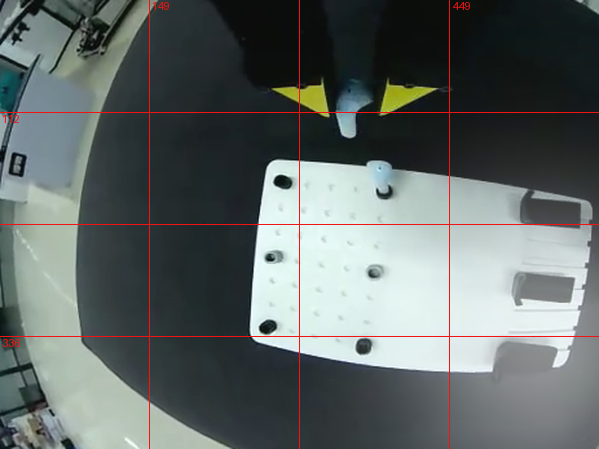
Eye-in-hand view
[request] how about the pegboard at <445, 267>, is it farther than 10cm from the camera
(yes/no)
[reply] Yes
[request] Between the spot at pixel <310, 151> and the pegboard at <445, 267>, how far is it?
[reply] 14.1cm
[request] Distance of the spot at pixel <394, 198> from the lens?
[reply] 19.5cm
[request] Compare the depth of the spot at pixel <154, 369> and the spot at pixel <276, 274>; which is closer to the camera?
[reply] The spot at pixel <276, 274>
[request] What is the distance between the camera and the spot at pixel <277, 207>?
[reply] 22.4cm
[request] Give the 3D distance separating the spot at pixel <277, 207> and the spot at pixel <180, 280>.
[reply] 13.3cm
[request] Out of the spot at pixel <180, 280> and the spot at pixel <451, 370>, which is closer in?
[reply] The spot at pixel <451, 370>
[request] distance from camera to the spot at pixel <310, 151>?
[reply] 22.0cm
